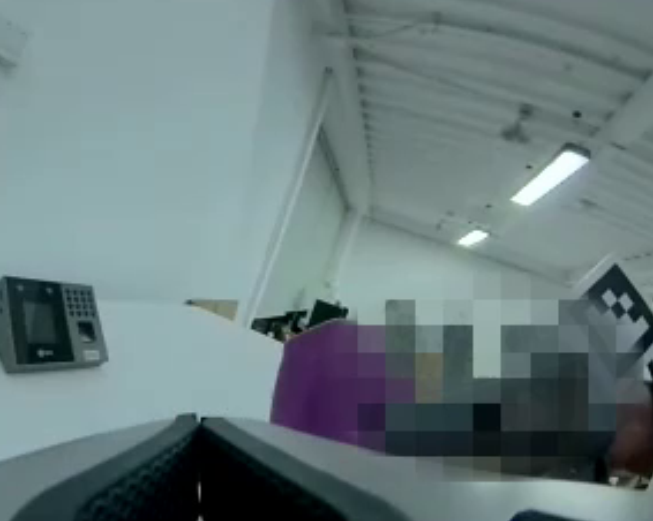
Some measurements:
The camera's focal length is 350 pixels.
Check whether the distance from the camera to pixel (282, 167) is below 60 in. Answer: no
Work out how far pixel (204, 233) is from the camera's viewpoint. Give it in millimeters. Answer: 1460
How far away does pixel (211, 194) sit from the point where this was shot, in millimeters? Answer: 1419
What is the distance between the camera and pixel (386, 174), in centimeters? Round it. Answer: 502
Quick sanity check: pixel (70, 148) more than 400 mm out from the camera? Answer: yes
